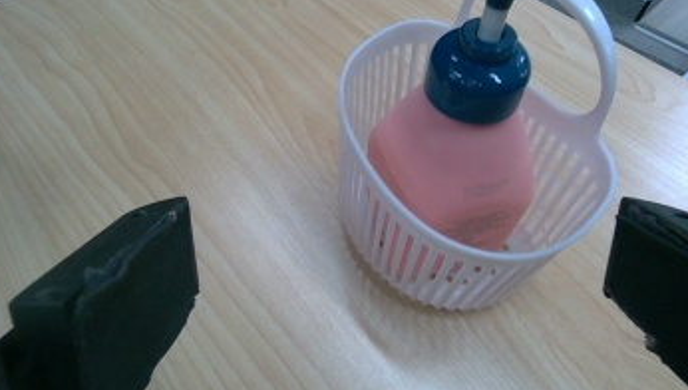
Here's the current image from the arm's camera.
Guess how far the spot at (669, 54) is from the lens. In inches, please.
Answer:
Somewhere near 49.2 in.
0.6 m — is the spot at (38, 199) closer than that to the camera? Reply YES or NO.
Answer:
YES.
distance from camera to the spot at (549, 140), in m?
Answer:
0.201 m, roughly.
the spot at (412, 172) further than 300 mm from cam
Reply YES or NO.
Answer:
NO.
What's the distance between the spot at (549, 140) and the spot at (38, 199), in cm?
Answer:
Roughly 30.4 cm.
